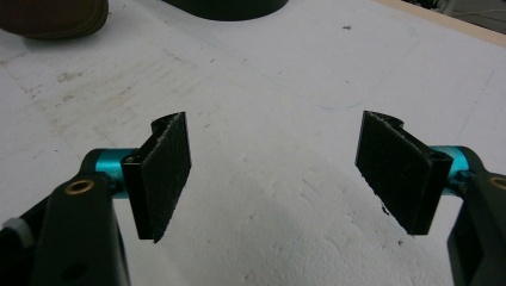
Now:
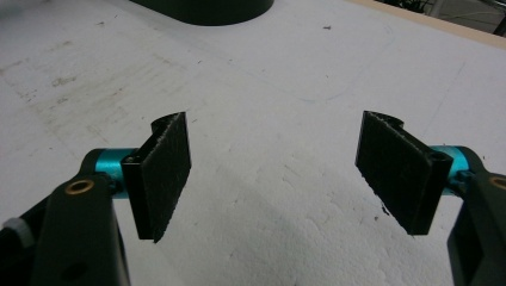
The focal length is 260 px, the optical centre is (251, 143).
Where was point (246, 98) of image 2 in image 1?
[262, 102]
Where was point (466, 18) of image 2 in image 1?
[480, 16]
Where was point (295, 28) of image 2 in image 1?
[313, 26]
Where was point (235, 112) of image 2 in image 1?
[250, 118]
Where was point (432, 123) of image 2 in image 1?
[459, 138]
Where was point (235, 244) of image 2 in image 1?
[251, 265]
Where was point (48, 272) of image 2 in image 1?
on the gripper
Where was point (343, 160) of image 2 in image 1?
hidden
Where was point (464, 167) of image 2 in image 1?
on the gripper
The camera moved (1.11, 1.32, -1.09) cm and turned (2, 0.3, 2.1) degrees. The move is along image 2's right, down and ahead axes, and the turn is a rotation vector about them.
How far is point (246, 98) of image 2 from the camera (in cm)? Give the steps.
In image 1: (262, 102)
Lens distortion: small
Without the rotation = (262, 102) rotated by (-2, -0.3, -2.1) degrees = (259, 111)
Shift in x = 259 - 246 = 13 px
Pixels from centre = 259 - 251 = 8 px
Depth = (focal length * move right - pixels from centre * move ahead) / shift = (260 * 1.11 - 8 * (-1.09)) / 13 = (288.6 - (-8.72)) / 13 = 297.32 / 13 = 22.9 cm
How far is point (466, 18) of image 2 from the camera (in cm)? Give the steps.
In image 1: (480, 16)
Lens distortion: small
Without the rotation = (480, 16) rotated by (-2, -0.3, -2.1) degrees = (469, 20)
Shift in x = 469 - 466 = 3 px, too small to triangulate
Depth: about 143.3 cm
